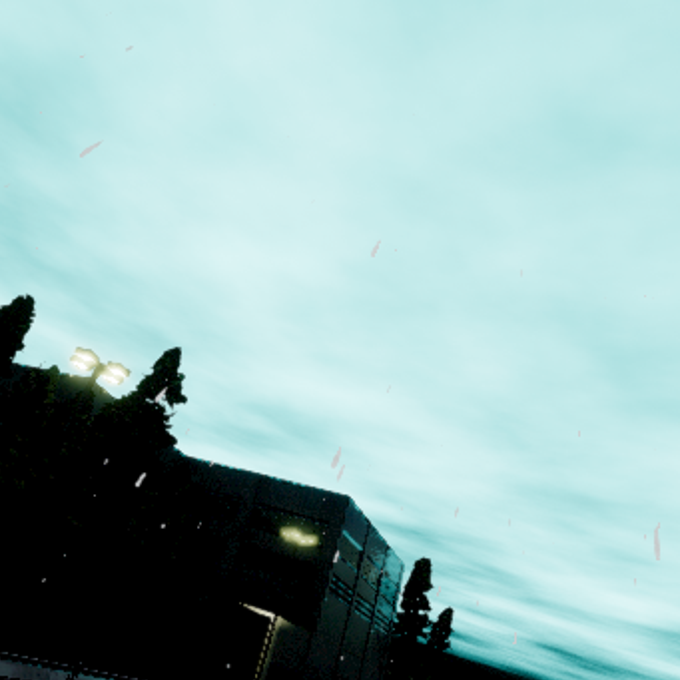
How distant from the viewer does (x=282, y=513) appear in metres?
55.5

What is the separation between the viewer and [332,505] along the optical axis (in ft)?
179

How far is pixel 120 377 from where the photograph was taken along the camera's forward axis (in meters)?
24.4

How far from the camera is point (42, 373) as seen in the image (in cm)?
4352

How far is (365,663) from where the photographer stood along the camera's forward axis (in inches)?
2537

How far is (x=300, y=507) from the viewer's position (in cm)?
5523

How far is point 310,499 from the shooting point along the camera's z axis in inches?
2180
